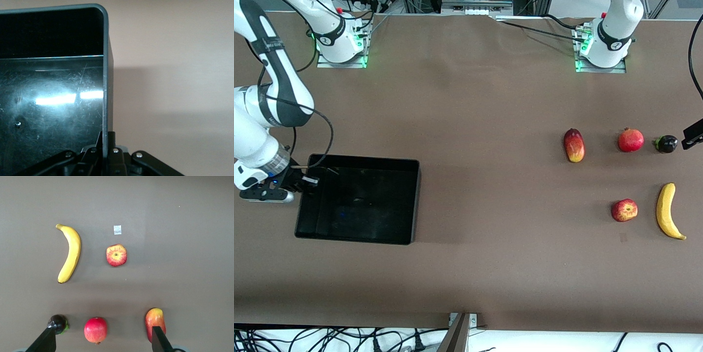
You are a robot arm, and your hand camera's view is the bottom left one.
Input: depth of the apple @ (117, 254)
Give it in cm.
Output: 49.2
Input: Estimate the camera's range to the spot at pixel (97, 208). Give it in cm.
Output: 53.7
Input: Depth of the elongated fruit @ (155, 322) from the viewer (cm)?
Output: 52.3
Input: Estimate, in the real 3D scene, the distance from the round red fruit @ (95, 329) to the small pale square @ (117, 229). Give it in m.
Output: 0.328
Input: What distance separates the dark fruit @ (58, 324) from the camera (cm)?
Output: 51.5
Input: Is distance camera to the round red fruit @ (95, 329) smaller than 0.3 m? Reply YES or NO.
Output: NO
